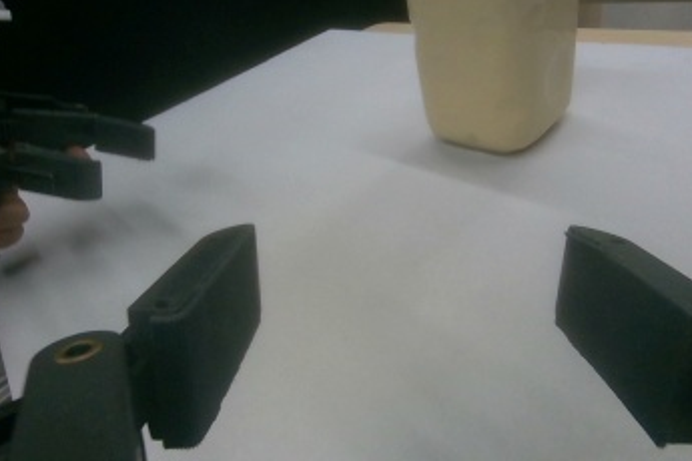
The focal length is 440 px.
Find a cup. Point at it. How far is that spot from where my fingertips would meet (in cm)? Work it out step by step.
Where the fingertips would meet: pixel (402, 245), depth ≈ 11.2 cm
Cup: pixel (494, 61), depth ≈ 24.9 cm
Forward = object depth − fingertip depth = 24.9 − 11.2 = 13.7 cm
Right of the fingertips ≈ 6.3 cm
Down from the fingertips ≈ -9.8 cm
Distance = √(forward² + right² + down²) = √(13.7² + 6.3² + (-9.8)²) = 18.0 cm
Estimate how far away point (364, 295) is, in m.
0.222
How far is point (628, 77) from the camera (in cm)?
34.2
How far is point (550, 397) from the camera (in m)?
0.161
